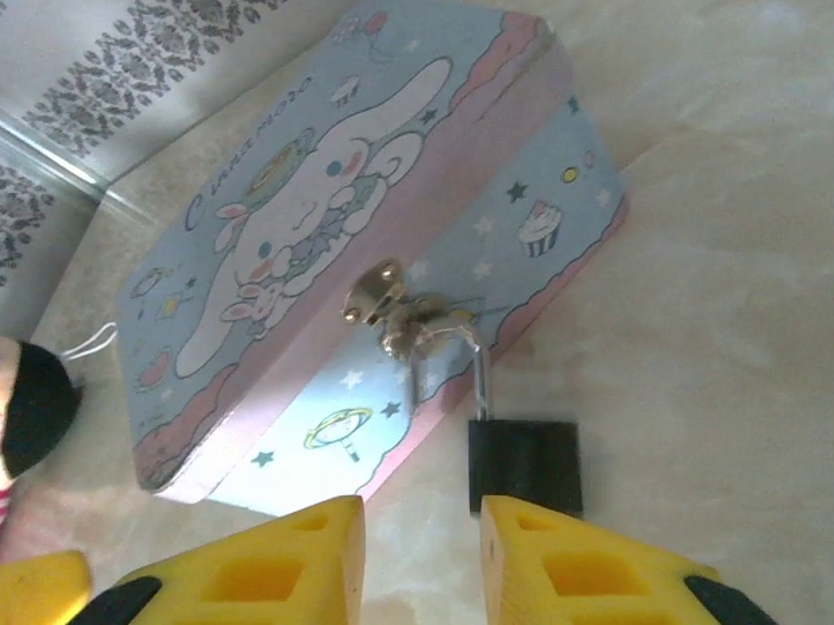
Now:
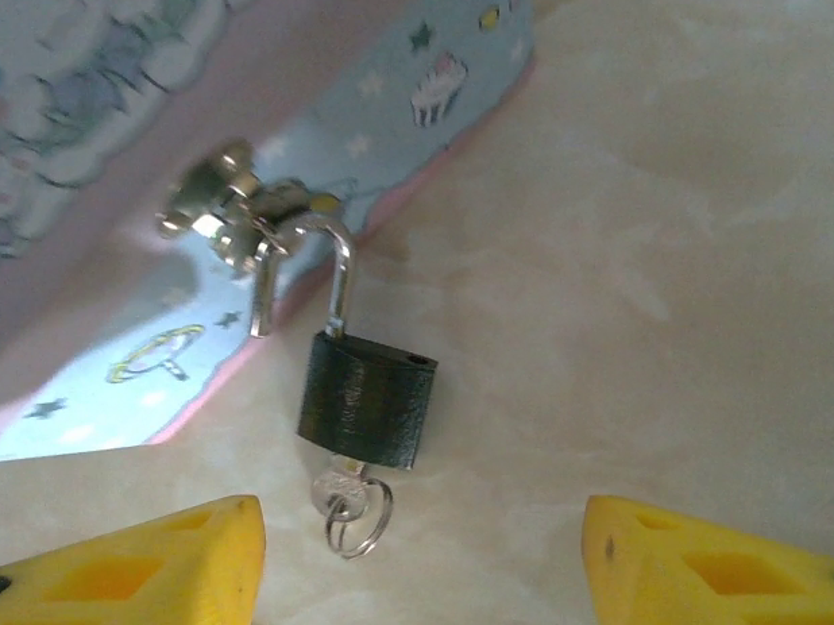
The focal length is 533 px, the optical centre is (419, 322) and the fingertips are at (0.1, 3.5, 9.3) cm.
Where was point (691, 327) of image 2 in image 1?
[796, 368]
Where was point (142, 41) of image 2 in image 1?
[344, 215]
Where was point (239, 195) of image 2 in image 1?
[394, 300]
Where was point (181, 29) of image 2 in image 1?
[364, 204]
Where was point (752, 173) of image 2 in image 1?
[827, 233]
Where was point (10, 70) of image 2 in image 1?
[275, 245]
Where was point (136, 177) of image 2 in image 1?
[331, 285]
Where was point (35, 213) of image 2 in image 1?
[275, 314]
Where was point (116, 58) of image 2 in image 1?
[329, 227]
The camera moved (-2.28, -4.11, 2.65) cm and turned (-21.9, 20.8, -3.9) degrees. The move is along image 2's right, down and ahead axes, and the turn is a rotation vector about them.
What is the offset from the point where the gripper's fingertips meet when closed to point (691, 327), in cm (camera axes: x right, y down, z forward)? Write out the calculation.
In image 1: (796, 368)
Lens distortion: small
Without the rotation = (796, 368) rotated by (21.9, -20.8, 3.9) degrees = (565, 183)
Shift in y = 183 − 327 = -144 px
Pixels from centre = 183 − 322 = -139 px
Depth = (focal length × move down − pixels from centre × move ahead) / shift = (533 × (-4.11) − (-139) × 2.65) / (-144) = (-2190.63 − (-368.35)) / (-144) = -1822.28 / (-144) = 12.7 cm
Right of the camera = (x − centre x) × depth / focal length = (691 − 419) × 12.7 / 533 = 6.5 cm
Down from the camera = (y − centre y) × depth / focal length = (327 − 322) × 12.7 / 533 = 0.1 cm
Offset = (right, down, depth) − fingertips = (6.5, 0.1, 12.7) − (0.1, 3.5, 9.3) = (6.4, -3.4, 3.4) cm
Between the fingers? no
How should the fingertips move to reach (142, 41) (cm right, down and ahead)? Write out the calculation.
In image 1: (344, 215)
Lens distortion: small
Without the rotation = (344, 215) rotated by (21.9, -20.8, 3.9) degrees = (105, -81)
Shift in y = -81 − 41 = -122 px
Pixels from centre = -81 − 322 = -403 px
Depth = (focal length × move down − pixels from centre × move ahead) / shift = (533 × (-4.11) − (-403) × 2.65) / (-122) = (-2190.63 − (-1067.95)) / (-122) = -1122.68 / (-122) = 9.2 cm
Right of the camera = (x − centre x) × depth / focal length = (142 − 419) × 9.2 / 533 = -4.8 cm
Down from the camera = (y − centre y) × depth / focal length = (41 − 322) × 9.2 / 533 = -4.9 cm
Offset = (right, down, depth) − fingertips = (-4.8, -4.9, 9.2) − (0.1, 3.5, 9.3) = (-4.9, -8.4, -0.1) cm
Between the fingers? no
